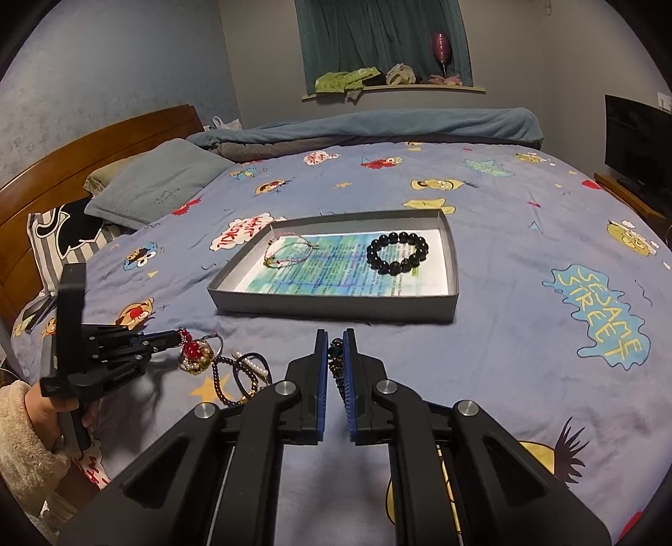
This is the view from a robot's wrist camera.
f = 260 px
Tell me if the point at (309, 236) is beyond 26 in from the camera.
no
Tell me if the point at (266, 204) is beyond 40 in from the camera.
no
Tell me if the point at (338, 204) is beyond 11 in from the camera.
yes
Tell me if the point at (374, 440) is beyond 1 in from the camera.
yes
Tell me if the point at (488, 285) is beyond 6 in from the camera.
yes
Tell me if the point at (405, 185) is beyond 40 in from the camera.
no
